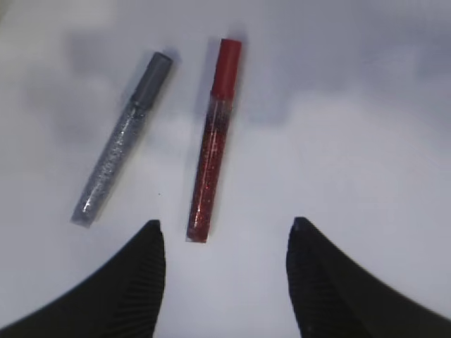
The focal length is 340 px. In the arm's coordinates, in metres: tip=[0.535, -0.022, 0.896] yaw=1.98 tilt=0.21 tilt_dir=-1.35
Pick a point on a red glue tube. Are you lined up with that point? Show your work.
Red glue tube: pixel (213, 141)
Going straight down, the gripper lands at: (254, 137)
Offset right in the picture ≈ -0.024 m
Offset up in the picture ≈ 0.000 m
Picture right, in the arm's axes = (cos(yaw), sin(yaw)) = (cos(1.98), sin(1.98)) = (-0.398, 0.917)
Picture up, in the arm's axes = (-sin(yaw), cos(yaw)) = (-0.917, -0.398)
Move = offset right × picture right + offset up × picture up = -0.024 × (-0.398, 0.917) + 0.000 × (-0.917, -0.398) = (0.010, -0.022) m
Target = tip + move = (0.535, -0.022) + (0.010, -0.022) = (0.545, -0.044) m
Length of the move = √(0.010² + (-0.022)²) = 0.024 m
Lined up (within 0.02 m)? 0.024 ≥ 0.02, so no
